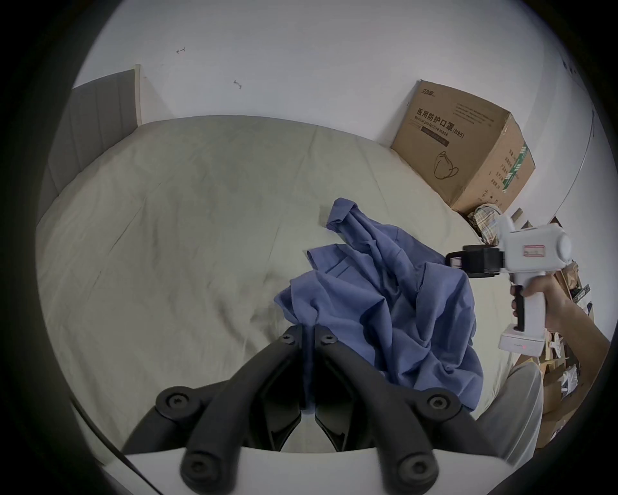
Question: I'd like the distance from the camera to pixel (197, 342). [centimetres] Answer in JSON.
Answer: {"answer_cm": 14.9}

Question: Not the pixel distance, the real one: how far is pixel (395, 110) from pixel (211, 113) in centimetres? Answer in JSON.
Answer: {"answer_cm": 101.1}

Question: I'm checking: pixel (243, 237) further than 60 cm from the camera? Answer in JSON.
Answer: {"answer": false}

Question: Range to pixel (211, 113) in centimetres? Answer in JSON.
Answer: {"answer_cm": 68.8}

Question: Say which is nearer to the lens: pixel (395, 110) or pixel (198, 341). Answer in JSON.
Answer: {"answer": "pixel (198, 341)"}

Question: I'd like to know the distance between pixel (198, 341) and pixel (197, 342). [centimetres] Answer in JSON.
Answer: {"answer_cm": 0.2}

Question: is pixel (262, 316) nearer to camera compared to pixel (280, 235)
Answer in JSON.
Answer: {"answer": true}

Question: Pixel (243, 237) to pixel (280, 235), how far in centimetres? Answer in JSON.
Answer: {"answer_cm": 5.6}

